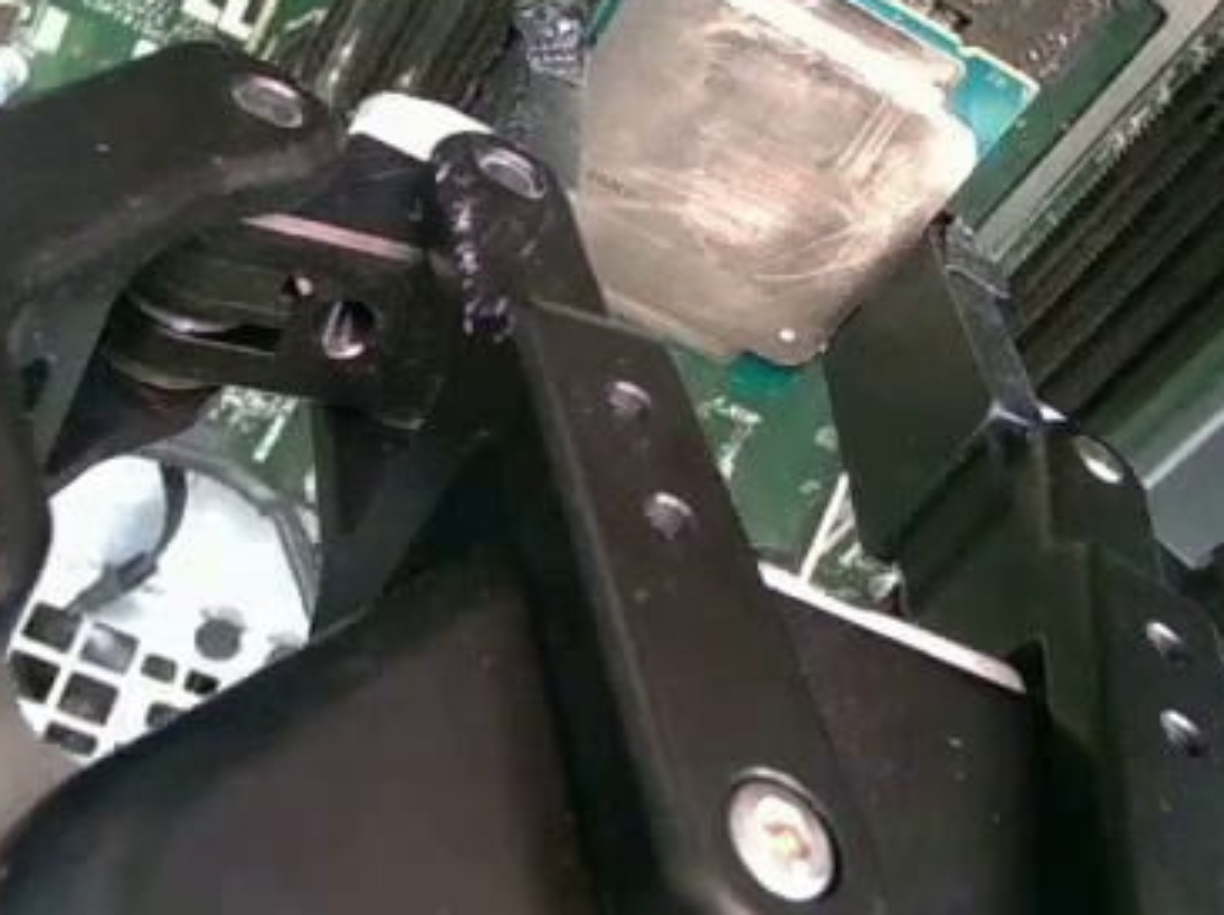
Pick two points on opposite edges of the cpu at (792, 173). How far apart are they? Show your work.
Actual size: about 4.1 cm
Opposite edges: (586, 55), (909, 240)
Apparent size = sqrt((909 - 586)^2 + (240 - 55)^2) = 372 px
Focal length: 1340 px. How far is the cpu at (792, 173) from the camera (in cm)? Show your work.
Distance = focal length * actual size / apparent size = 1340 * 4.1 / 372 = 14.8 cm
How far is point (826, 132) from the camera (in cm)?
14.1
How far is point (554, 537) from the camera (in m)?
0.076
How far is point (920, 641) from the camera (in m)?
0.091
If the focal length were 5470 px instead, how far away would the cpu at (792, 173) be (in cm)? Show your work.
Distance = focal length * actual size / apparent size = 5470 * 4.1 / 372 = 60.3 cm
